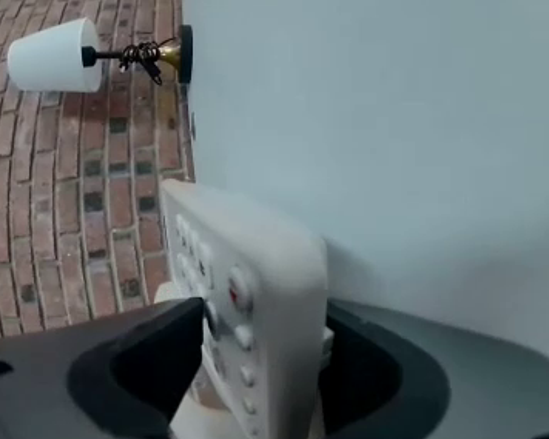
> Distance from point [57, 296] to point [412, 265] in millimeters? Number only.
580
> closer one? point [113, 230] / point [290, 153]
point [290, 153]
> how far is it point [261, 120] to point [415, 123]
[millimeters] Number only.
114
> How far do you reckon point [392, 278] is from point [290, 153] in millimeters? Number only.
83
> What depth does the camera see point [57, 296] at in millimeters? Number only.
358
